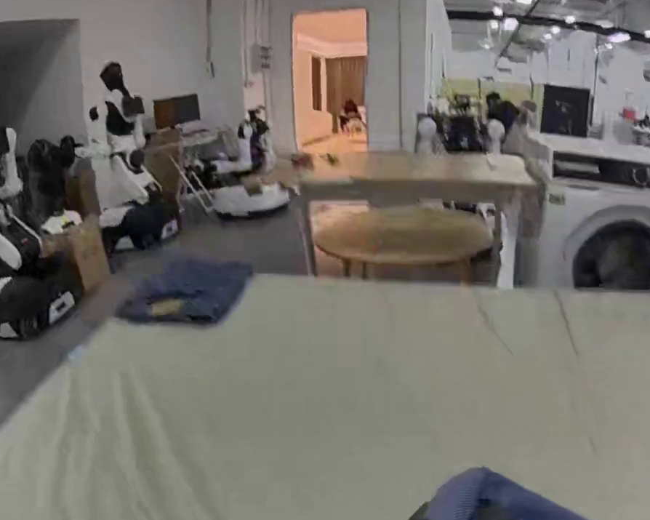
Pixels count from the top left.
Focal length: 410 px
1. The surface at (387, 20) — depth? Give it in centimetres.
537
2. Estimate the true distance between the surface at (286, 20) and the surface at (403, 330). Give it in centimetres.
630
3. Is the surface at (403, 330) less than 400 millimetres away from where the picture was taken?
no
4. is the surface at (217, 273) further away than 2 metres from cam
no
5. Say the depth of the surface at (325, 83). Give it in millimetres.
6710
